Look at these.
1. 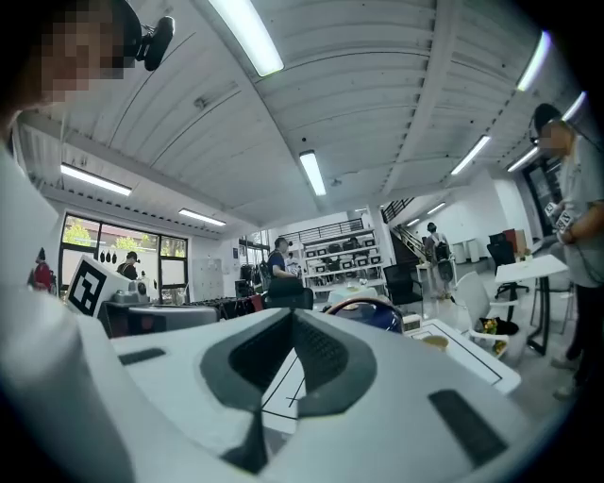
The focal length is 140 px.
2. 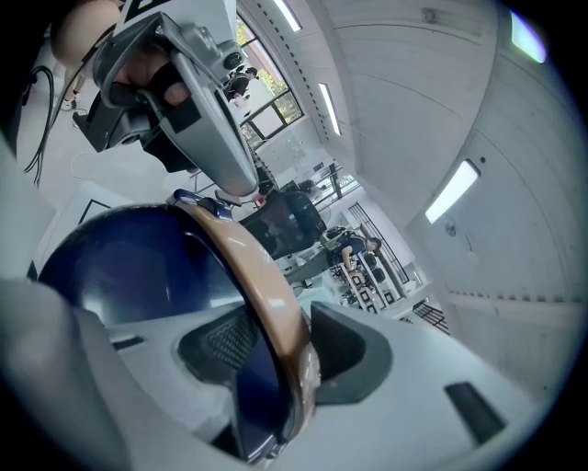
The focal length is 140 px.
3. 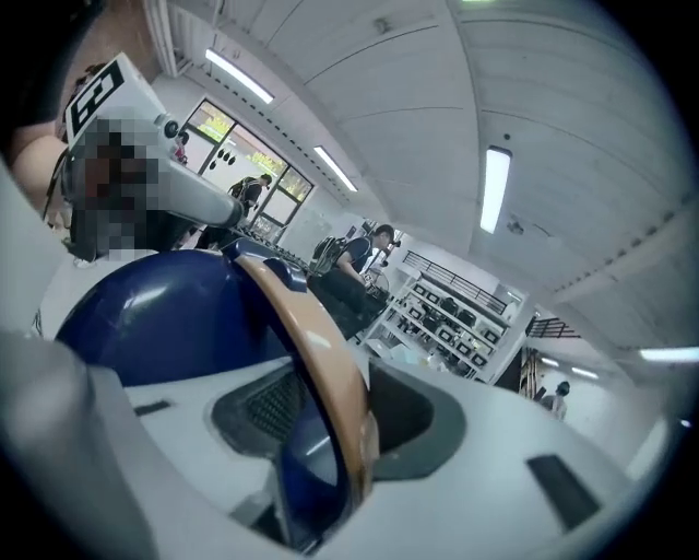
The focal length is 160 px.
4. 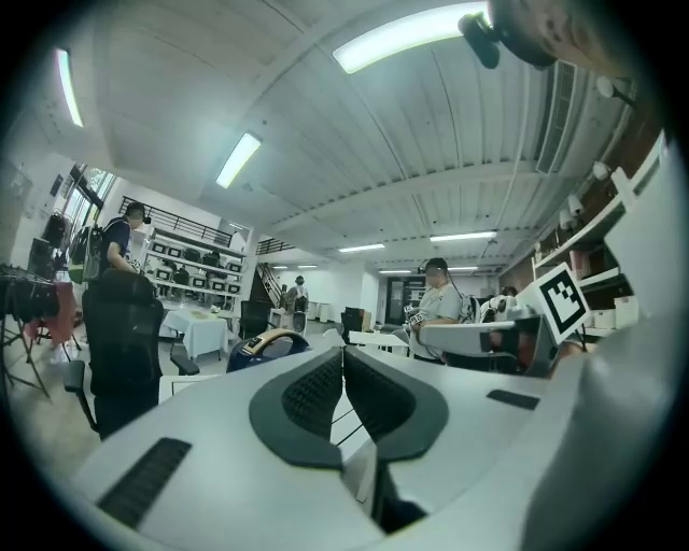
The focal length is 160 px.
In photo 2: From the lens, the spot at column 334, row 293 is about 2.19 m away.
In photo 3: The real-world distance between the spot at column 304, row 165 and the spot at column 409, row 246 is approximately 5.92 m.
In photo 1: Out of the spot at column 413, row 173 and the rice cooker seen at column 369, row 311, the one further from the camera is the spot at column 413, row 173.
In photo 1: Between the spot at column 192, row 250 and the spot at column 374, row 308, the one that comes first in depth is the spot at column 374, row 308.
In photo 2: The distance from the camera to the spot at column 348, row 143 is 2.84 m.
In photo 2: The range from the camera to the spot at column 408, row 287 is 5.42 m.
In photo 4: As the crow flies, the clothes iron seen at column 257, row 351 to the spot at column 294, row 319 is 3.36 m.
